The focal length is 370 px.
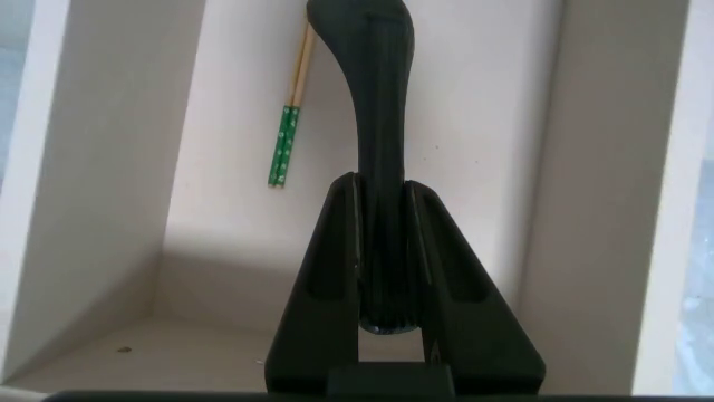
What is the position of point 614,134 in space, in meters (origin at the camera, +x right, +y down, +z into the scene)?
(0.158, -0.040, 0.221)

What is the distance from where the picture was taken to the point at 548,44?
32.2 centimetres

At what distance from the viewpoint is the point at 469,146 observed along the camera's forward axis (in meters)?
0.336

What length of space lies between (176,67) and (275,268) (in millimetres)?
194

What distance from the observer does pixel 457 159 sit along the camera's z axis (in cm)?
33.6

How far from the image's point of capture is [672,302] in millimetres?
177

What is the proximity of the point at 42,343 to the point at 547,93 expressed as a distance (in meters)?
0.409

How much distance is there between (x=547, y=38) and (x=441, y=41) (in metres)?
0.092

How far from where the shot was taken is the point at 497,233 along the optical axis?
0.329 metres

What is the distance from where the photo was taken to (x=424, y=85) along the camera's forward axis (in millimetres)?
341

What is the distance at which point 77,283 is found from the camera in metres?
0.235

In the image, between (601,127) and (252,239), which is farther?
(252,239)

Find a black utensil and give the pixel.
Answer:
(374, 67)

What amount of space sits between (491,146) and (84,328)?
1.146ft

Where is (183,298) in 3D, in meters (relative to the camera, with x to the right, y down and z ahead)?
(-0.156, 0.090, 0.329)

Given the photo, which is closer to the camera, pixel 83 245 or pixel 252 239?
pixel 83 245

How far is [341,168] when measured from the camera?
1.116 feet
